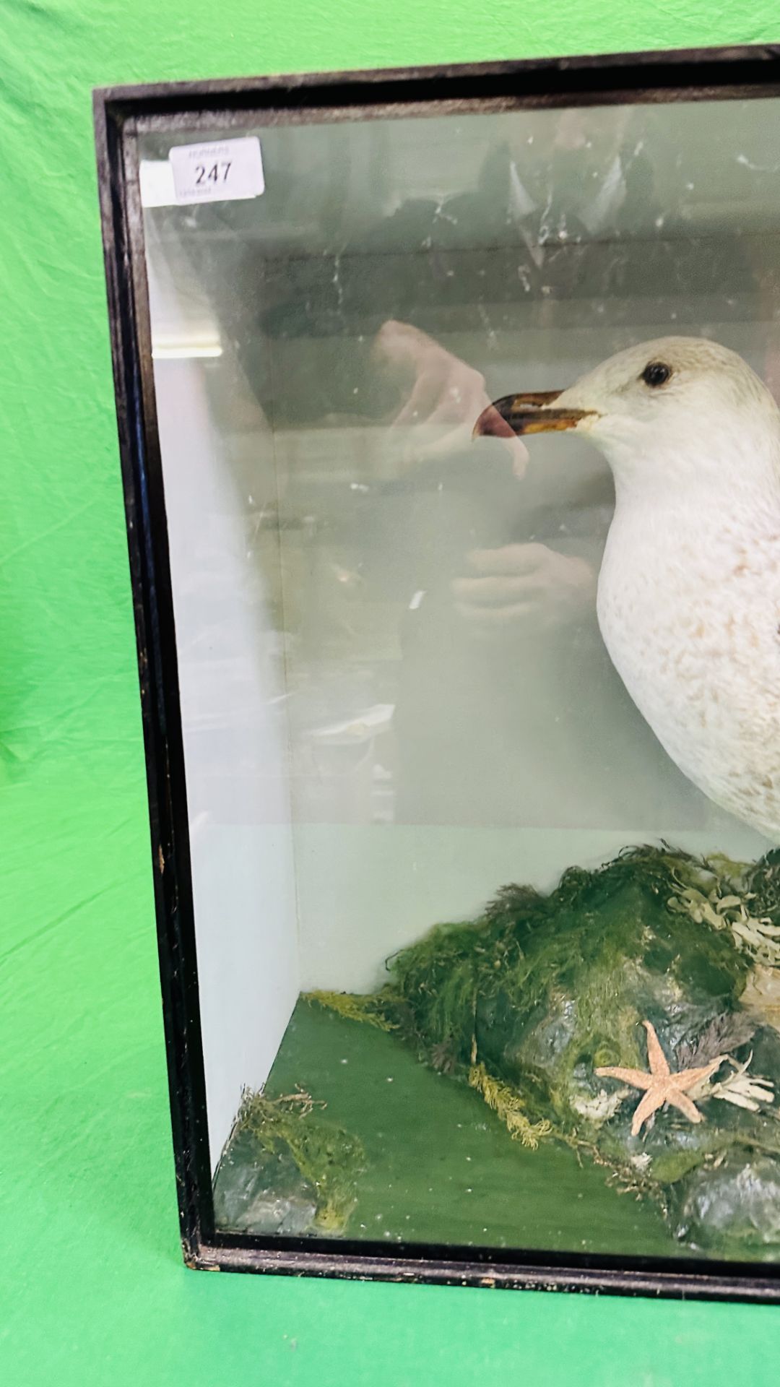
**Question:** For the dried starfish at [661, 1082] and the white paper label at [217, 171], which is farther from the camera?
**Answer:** The dried starfish

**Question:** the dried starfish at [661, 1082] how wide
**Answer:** 5.8 cm

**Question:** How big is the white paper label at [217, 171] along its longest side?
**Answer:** 3.7 cm

